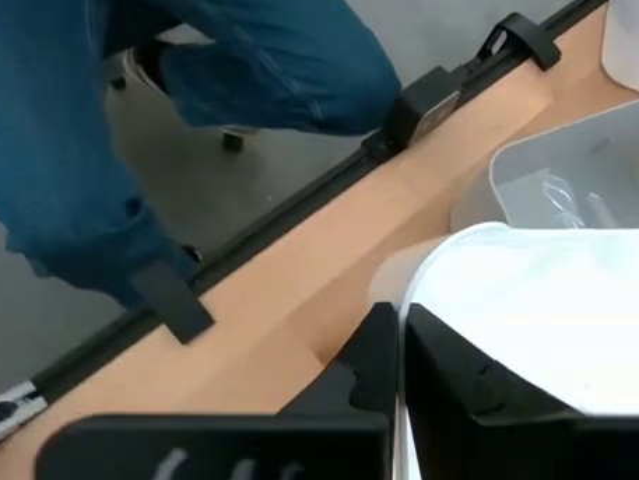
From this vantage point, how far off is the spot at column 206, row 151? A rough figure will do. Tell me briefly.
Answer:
1107 millimetres or so.
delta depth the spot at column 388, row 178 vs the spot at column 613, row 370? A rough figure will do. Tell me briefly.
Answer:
Close to 209 millimetres.
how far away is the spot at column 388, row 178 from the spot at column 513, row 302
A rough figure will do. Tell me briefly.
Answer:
About 224 millimetres apart.
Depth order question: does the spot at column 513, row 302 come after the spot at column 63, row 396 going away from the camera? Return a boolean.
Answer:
False
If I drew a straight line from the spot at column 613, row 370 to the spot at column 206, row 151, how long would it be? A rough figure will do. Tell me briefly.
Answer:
Around 1067 millimetres, point to point.
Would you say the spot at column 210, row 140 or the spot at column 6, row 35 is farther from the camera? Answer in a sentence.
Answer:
The more distant is the spot at column 210, row 140.
